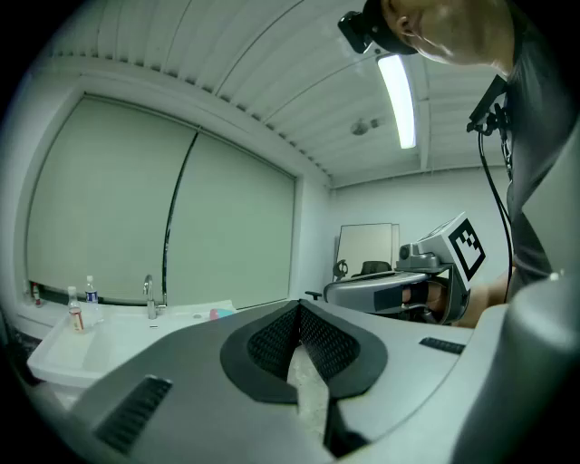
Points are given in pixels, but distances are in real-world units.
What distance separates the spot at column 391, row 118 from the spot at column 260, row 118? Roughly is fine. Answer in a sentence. The real-world distance between the spot at column 391, row 118 and the spot at column 260, row 118 is approximately 175 centimeters.
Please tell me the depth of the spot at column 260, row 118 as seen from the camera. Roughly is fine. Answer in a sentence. The depth of the spot at column 260, row 118 is 155 centimeters.
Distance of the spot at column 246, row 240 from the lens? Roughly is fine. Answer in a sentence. The camera sees the spot at column 246, row 240 at a depth of 186 centimeters.
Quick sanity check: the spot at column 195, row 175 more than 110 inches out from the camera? no
